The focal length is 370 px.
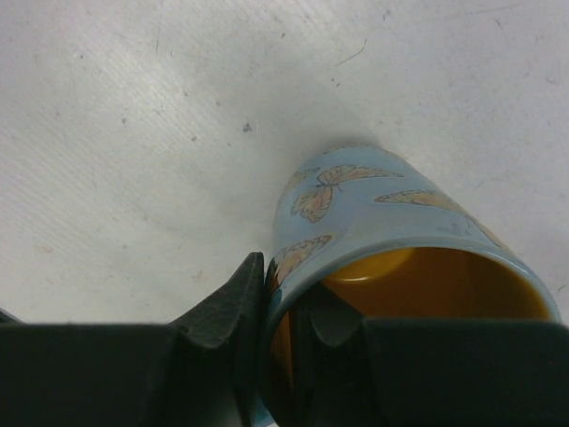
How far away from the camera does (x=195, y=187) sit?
8.82 inches

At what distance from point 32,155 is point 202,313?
0.189 meters

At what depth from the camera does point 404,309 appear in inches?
6.96

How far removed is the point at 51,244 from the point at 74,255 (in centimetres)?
1.5

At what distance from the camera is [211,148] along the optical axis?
0.213m

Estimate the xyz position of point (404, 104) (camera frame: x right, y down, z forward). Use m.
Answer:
(0.068, -0.061, 0.207)

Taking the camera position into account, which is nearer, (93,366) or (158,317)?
(93,366)

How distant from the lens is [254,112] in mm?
205

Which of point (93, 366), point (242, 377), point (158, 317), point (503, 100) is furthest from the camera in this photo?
point (158, 317)

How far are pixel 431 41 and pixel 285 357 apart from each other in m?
0.173

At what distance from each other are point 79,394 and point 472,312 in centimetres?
14.9

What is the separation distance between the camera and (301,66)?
0.642ft

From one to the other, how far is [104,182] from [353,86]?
0.156 meters

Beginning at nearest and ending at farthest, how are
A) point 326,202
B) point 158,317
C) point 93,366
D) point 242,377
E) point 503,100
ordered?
point 93,366 < point 242,377 < point 326,202 < point 503,100 < point 158,317

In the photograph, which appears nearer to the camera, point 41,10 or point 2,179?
point 41,10

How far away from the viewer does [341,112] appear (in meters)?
0.207

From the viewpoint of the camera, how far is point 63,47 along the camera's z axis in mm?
187

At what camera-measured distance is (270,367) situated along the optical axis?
0.388ft

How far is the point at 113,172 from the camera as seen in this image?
218mm

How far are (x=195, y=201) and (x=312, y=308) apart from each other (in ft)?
0.508

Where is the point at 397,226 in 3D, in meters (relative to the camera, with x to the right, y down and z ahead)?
(0.030, 0.003, 0.098)

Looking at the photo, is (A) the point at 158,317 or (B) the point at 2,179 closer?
(B) the point at 2,179

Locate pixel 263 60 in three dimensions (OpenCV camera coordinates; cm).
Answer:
(-1.1, -8.1, 19.4)
